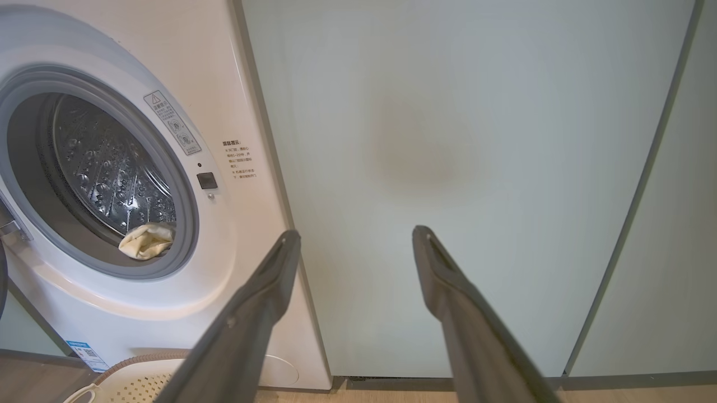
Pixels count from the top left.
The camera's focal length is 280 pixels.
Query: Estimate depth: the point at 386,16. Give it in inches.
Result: 9.8 inches
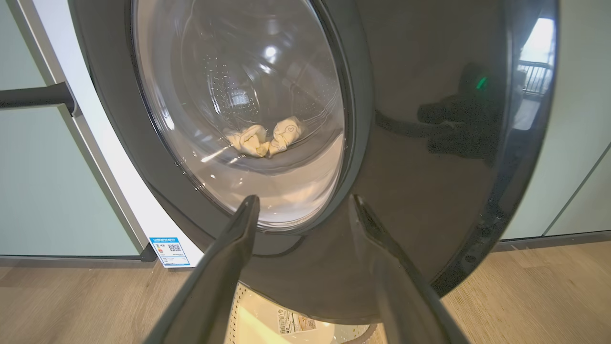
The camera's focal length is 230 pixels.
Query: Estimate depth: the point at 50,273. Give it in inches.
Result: 25.0 inches
